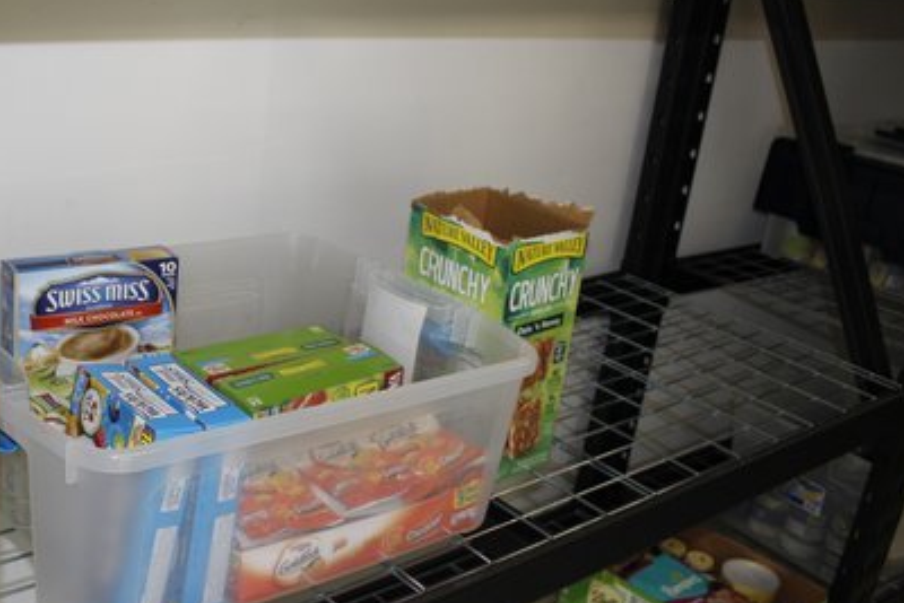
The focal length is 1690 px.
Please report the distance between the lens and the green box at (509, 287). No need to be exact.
Estimated at 167 centimetres.
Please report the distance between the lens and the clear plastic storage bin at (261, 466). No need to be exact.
Estimated at 146 centimetres.
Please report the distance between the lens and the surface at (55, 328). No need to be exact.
Estimated at 157 centimetres.
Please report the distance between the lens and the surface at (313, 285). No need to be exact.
Estimated at 184 centimetres.
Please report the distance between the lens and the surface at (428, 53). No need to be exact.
Estimated at 200 centimetres.
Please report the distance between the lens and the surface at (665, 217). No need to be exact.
Estimated at 237 centimetres.
